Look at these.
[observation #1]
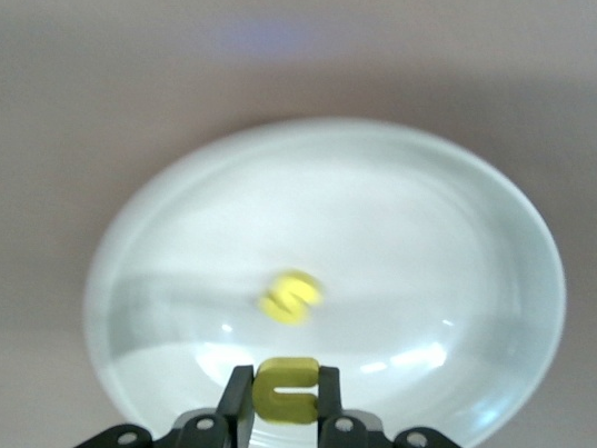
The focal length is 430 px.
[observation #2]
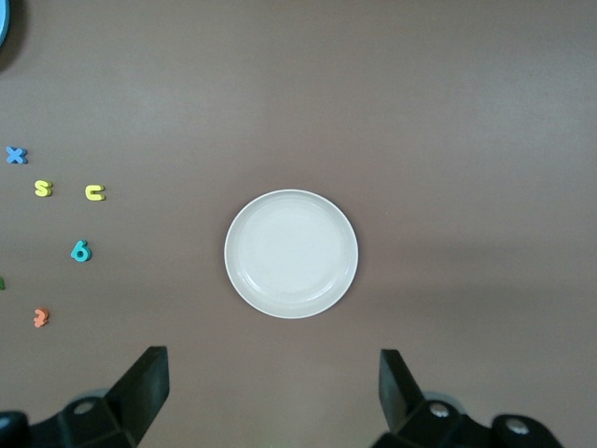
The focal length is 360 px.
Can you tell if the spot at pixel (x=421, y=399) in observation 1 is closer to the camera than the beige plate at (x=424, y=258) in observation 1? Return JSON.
{"estimate": false}

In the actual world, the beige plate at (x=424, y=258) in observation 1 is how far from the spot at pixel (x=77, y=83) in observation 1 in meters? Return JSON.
{"estimate_m": 0.154}

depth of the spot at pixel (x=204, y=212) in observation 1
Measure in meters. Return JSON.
{"estimate_m": 0.173}

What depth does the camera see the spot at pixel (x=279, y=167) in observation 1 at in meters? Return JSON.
{"estimate_m": 0.164}

